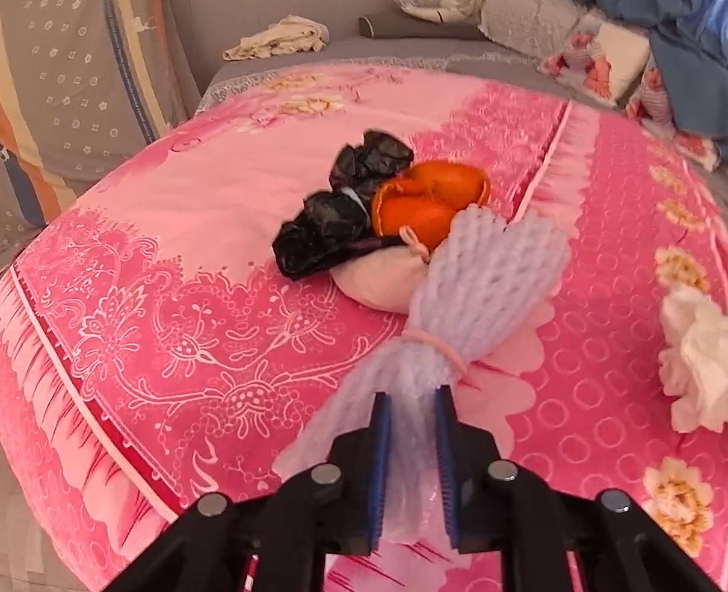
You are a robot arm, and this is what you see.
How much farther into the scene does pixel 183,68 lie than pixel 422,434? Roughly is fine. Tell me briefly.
Just about 52 inches.
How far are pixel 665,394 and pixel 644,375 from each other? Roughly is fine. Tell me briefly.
roughly 1 inch
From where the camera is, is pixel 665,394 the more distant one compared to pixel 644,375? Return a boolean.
false
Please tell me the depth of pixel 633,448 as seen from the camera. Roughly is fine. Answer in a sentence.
Its depth is about 5 inches.
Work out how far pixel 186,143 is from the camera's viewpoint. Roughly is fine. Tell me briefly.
Maybe 16 inches.
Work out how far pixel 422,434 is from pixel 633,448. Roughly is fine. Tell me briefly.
Approximately 4 inches.
